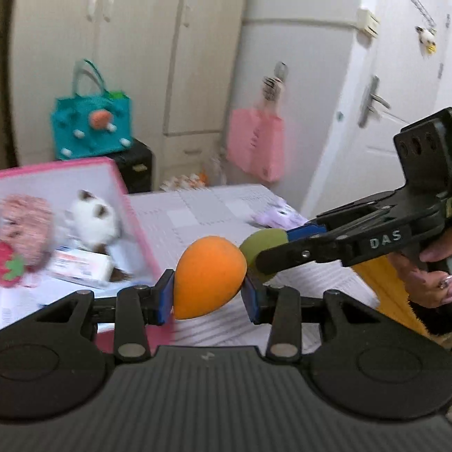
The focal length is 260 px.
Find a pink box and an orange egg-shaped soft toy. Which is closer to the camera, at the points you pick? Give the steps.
Pink box: pixel (63, 176), depth ~ 34.2 cm
Orange egg-shaped soft toy: pixel (211, 269), depth ~ 12.9 cm
Depths: 12.9 < 34.2
Closer: orange egg-shaped soft toy
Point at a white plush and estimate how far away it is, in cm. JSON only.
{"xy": [95, 218], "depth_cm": 32.5}
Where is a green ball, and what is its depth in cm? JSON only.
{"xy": [265, 239], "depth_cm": 20.0}
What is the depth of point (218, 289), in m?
0.127
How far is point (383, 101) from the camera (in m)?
0.745
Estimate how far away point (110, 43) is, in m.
0.792
